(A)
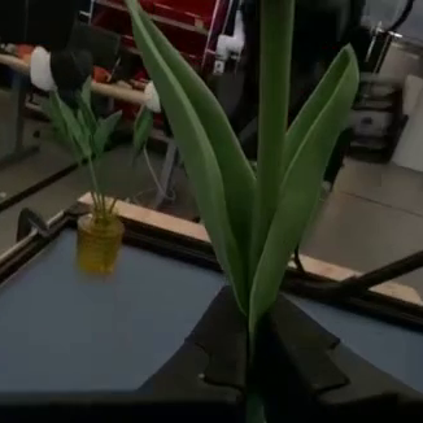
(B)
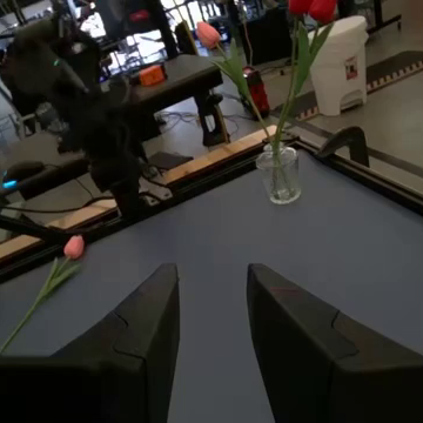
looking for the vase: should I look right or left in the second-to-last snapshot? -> left
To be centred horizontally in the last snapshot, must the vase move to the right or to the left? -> left
